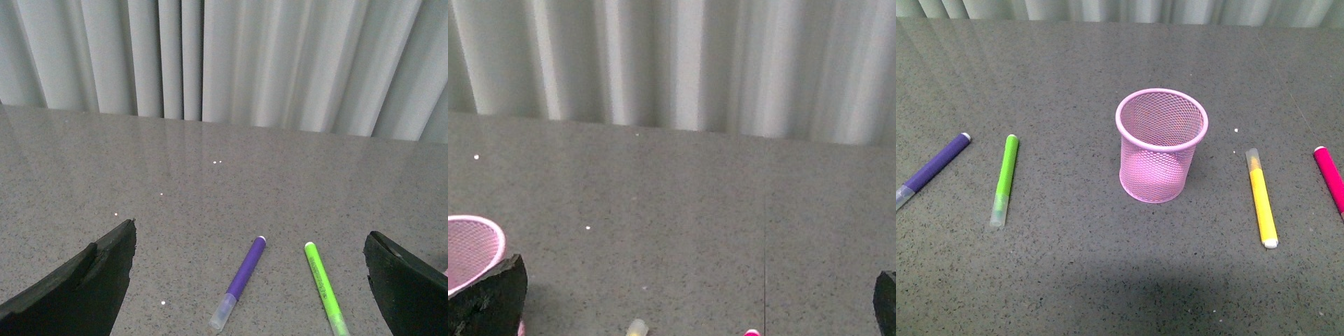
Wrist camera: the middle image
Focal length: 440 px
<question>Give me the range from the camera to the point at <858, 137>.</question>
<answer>67.4 cm from the camera.</answer>
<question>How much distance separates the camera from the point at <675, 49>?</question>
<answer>67.6 cm or so.</answer>
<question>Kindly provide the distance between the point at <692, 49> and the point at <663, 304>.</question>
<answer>Around 40.5 cm.</answer>
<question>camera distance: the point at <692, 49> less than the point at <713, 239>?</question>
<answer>No</answer>
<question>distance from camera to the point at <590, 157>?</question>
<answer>Its depth is about 62.3 cm.</answer>
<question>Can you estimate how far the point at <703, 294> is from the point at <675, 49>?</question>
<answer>~41.0 cm</answer>
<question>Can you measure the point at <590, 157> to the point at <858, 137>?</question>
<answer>Approximately 40.9 cm.</answer>
